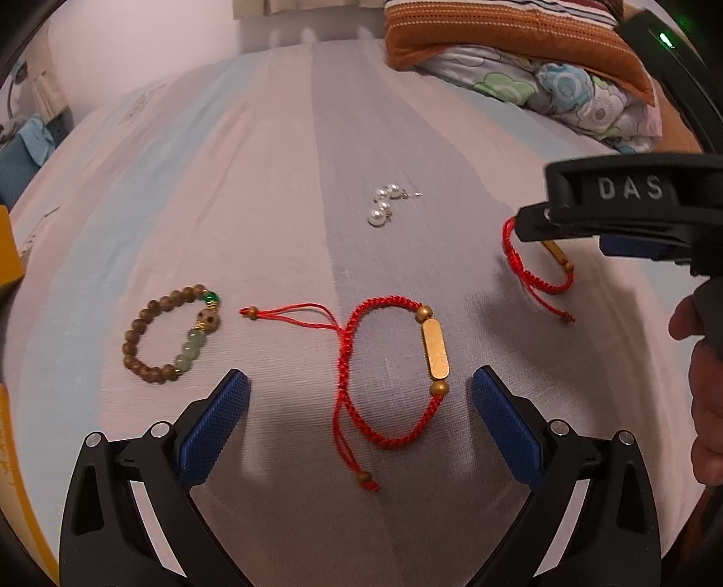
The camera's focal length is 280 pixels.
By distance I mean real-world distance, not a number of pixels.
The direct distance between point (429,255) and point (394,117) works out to 25.4cm.
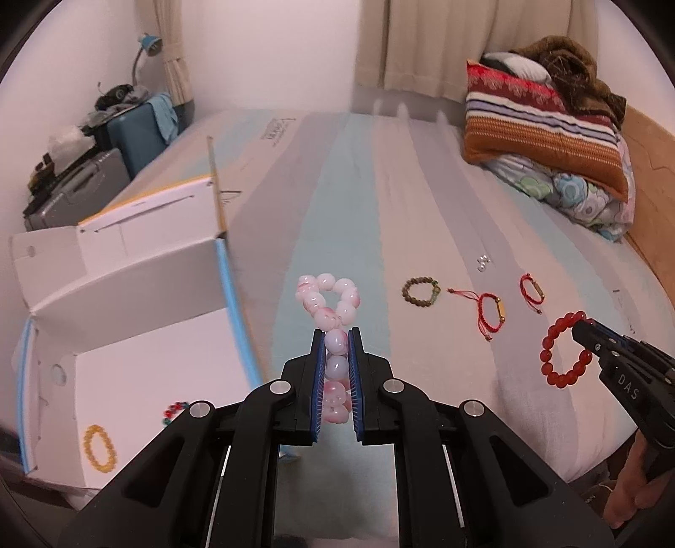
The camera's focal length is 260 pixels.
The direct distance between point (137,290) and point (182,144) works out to 82.7cm.
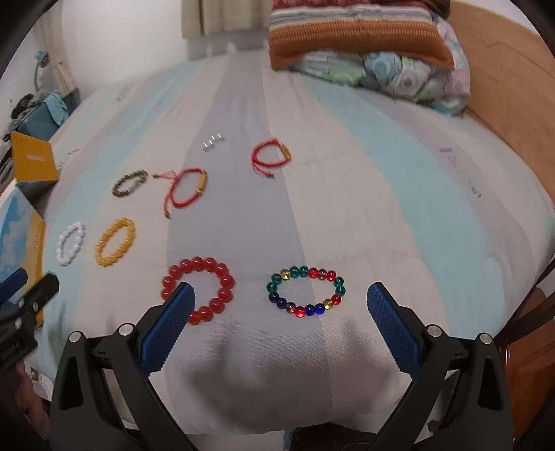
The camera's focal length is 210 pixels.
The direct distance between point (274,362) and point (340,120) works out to 43.6cm.
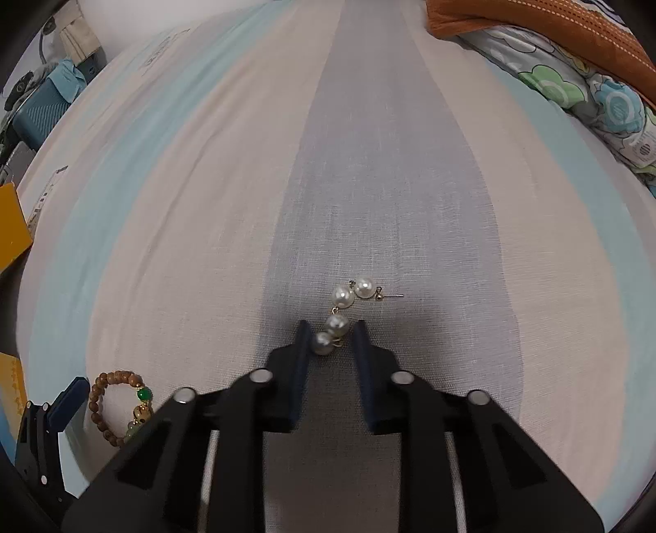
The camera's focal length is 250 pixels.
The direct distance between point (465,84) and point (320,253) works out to 30.7cm.
